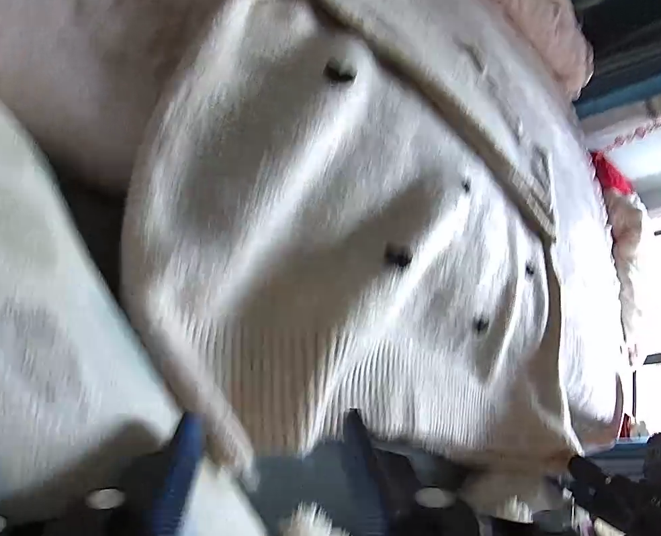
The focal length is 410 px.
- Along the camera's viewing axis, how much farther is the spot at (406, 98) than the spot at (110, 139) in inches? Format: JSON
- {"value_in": 4.9}
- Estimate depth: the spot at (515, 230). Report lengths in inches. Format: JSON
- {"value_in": 15.5}
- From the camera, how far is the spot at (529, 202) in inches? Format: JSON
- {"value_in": 16.6}
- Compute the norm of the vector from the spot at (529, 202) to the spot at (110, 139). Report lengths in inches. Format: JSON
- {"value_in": 16.3}
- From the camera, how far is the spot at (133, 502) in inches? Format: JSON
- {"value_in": 2.5}
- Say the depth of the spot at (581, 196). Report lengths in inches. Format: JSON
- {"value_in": 41.1}
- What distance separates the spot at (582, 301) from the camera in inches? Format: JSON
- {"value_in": 29.1}
